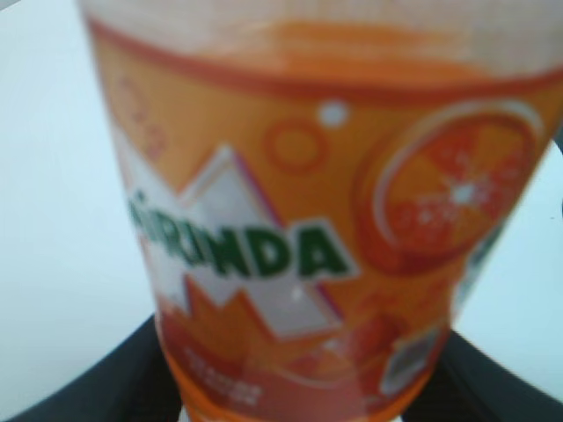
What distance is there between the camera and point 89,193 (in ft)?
0.88

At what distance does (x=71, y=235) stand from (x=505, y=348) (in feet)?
0.76

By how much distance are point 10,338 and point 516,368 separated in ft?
0.75

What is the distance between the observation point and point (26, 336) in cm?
19.9

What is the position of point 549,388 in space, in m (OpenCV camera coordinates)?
(0.118, 0.084, 0.191)

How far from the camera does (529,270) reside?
0.24 metres

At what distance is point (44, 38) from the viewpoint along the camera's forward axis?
37.9 cm

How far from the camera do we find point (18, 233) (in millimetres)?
244

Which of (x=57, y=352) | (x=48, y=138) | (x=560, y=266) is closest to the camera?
(x=57, y=352)

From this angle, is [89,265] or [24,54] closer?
[89,265]

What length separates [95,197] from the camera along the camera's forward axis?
268 millimetres

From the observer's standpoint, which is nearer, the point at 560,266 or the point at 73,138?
the point at 560,266

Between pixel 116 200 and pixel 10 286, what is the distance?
72mm

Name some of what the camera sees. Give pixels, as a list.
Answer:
- orange label [290, 255]

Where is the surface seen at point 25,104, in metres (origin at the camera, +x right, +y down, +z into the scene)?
(-0.198, -0.072, 0.338)

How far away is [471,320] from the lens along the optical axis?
8.44 inches

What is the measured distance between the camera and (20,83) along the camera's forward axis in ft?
1.17
